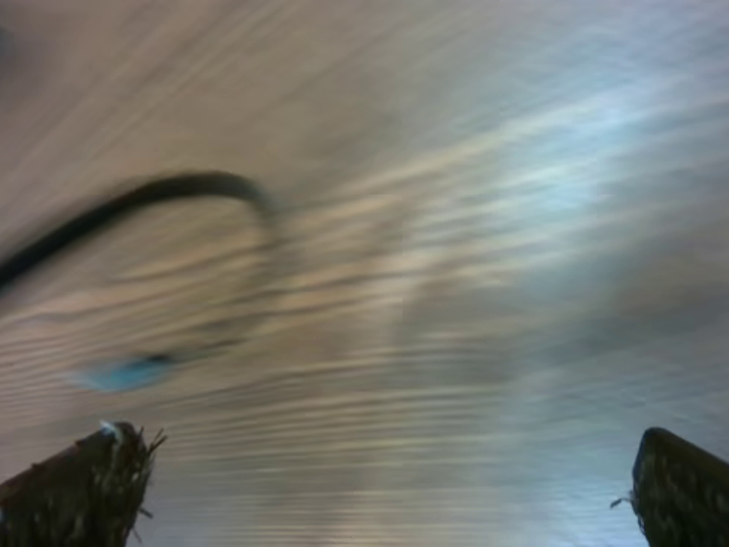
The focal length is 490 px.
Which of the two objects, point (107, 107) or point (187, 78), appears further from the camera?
point (107, 107)

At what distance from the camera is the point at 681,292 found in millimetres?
158

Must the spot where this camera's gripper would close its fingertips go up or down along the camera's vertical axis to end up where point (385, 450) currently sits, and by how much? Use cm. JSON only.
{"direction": "down", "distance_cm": 4.5}

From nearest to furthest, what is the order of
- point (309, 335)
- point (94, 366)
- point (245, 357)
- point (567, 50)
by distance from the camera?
point (567, 50) → point (309, 335) → point (245, 357) → point (94, 366)

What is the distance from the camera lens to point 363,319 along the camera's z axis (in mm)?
219

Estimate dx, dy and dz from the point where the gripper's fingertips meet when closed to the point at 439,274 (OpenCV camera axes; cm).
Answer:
(2.4, -3.4, 10.4)

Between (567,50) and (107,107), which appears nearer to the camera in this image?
(567,50)

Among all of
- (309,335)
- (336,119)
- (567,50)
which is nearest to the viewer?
(567,50)

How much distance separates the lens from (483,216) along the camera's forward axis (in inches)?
7.39

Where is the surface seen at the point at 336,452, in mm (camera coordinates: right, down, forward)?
(-13, 84, 234)

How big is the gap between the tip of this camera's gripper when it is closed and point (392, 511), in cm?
14.8

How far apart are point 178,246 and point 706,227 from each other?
0.787 ft

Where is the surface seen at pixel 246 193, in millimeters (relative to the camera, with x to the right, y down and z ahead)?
(-56, -38, 242)

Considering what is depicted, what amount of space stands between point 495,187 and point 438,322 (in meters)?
0.06

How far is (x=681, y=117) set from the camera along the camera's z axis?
0.15 m

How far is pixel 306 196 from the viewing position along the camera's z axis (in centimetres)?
22.6

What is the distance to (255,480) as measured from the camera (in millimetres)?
262

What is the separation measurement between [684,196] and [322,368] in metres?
0.16

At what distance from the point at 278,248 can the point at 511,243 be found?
4.31 inches

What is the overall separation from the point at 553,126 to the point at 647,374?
0.09m

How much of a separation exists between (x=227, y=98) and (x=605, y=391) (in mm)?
211

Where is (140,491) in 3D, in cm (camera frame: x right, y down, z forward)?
(-4.3, 4.2, 9.8)

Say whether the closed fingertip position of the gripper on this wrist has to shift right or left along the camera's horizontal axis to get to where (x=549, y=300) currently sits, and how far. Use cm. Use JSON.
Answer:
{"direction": "right", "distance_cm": 6.3}

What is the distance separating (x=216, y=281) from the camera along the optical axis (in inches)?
10.16

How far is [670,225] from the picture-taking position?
0.516 ft

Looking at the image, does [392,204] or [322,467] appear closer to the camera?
[392,204]

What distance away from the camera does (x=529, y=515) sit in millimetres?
193
